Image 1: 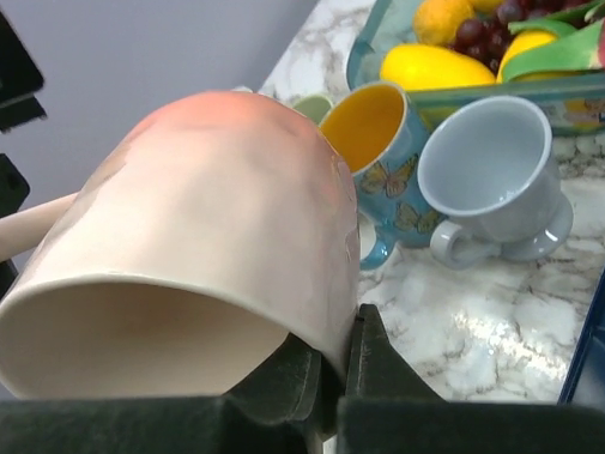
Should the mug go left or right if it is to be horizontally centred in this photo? left
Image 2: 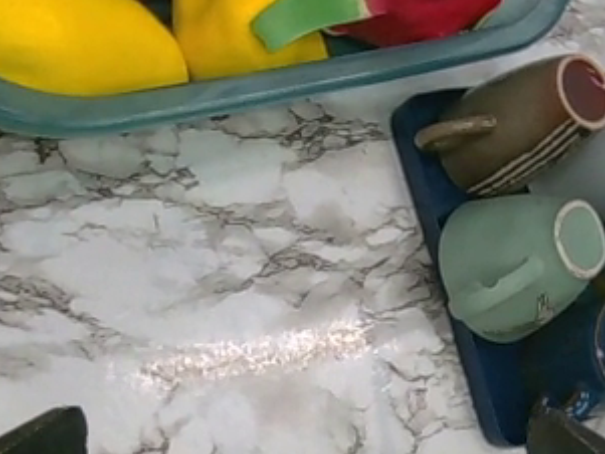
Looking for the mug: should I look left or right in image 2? right
